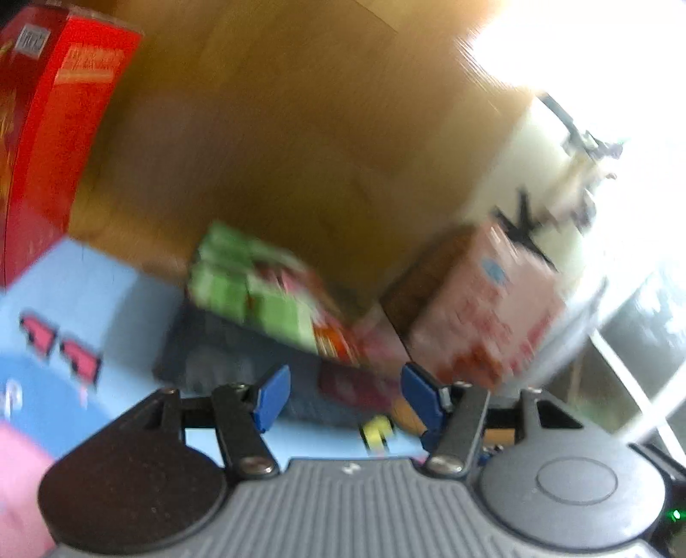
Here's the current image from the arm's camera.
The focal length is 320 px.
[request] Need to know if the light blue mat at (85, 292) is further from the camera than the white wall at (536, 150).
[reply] No.
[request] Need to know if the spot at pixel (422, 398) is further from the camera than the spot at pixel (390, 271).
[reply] No.
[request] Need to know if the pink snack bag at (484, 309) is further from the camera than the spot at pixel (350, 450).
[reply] Yes.
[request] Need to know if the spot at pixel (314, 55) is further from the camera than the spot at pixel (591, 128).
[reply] No.
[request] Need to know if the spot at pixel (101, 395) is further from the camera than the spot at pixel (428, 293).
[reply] No.
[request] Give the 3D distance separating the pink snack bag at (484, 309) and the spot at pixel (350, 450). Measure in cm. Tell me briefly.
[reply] Just about 22.3 cm.
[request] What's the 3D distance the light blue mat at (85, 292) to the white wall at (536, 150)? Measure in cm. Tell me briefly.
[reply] The distance is about 51.0 cm.
